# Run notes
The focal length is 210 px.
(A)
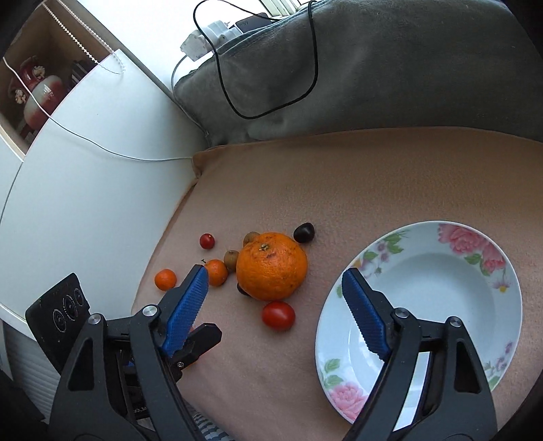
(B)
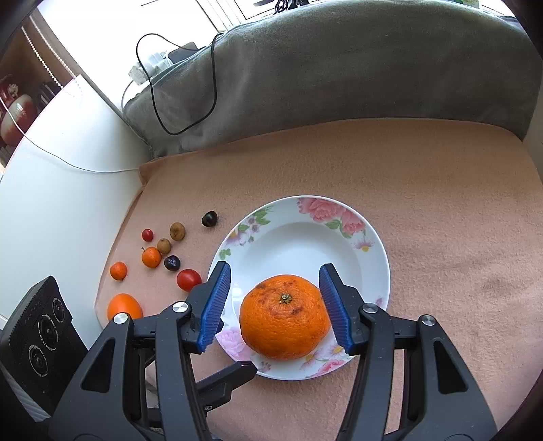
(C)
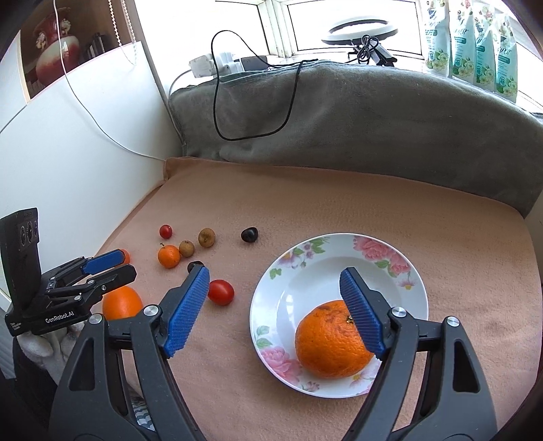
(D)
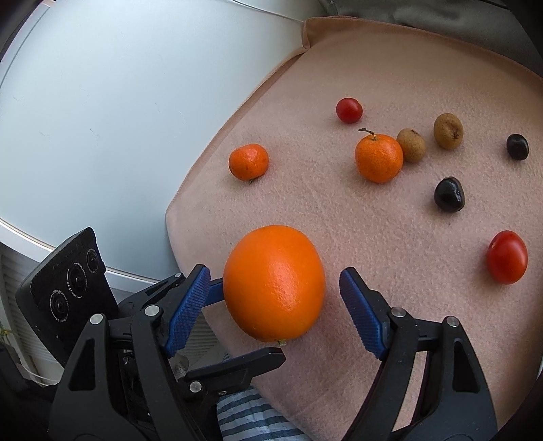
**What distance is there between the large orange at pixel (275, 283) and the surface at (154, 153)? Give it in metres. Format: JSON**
{"value_m": 0.253}

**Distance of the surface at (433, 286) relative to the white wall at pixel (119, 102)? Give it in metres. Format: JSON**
{"value_m": 0.355}

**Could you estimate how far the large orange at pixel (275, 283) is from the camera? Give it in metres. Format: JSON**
{"value_m": 0.104}

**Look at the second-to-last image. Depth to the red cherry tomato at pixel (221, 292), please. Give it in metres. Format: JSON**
{"value_m": 0.226}

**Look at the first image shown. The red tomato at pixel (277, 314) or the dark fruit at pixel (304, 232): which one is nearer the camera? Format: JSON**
{"value": "red tomato"}

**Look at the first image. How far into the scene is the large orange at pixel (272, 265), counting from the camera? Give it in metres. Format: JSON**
{"value_m": 0.203}

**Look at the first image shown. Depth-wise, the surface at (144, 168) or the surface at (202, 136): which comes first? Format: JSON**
{"value": "surface at (144, 168)"}

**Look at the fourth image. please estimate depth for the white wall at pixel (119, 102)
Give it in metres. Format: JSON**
{"value_m": 0.181}

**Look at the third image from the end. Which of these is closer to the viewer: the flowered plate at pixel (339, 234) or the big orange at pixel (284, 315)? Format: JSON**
{"value": "big orange"}

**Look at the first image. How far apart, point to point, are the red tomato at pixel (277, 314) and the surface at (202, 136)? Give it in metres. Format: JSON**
{"value_m": 0.439}

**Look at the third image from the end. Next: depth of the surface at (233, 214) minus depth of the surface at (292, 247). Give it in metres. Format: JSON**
{"value_m": 0.073}

